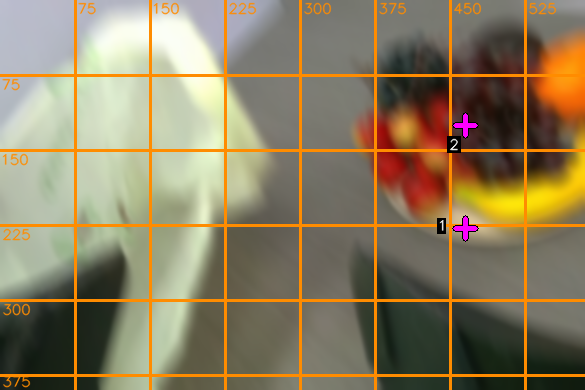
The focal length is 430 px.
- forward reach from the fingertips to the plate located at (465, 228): 15.7 centimetres
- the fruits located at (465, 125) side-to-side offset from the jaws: Right by 18.2 centimetres
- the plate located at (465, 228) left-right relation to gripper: Right
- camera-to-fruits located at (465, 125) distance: 35.2 centimetres
